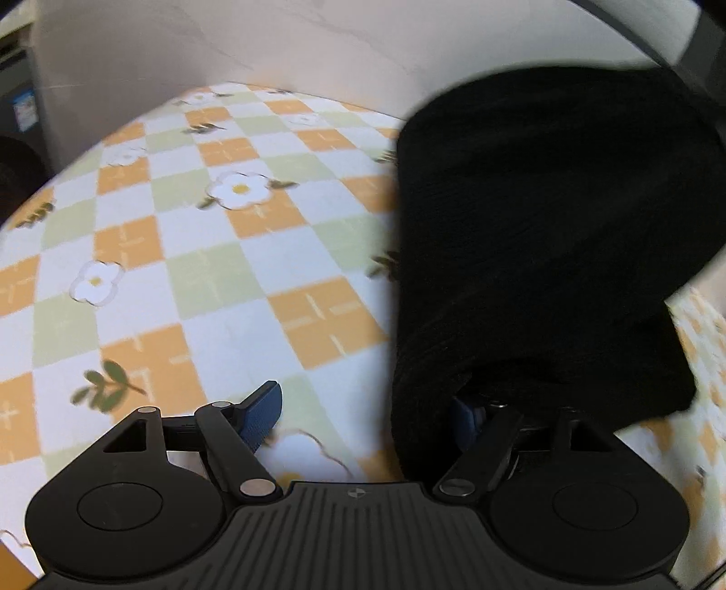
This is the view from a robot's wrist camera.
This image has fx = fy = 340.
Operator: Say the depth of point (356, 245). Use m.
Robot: 0.220 meters
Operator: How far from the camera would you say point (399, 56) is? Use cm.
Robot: 36.3 centimeters
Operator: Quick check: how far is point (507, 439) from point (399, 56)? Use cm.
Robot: 46.8 centimeters
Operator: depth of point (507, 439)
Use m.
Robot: 0.077 meters
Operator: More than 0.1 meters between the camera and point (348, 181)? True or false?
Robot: true
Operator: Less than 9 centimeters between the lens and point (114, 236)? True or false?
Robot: false
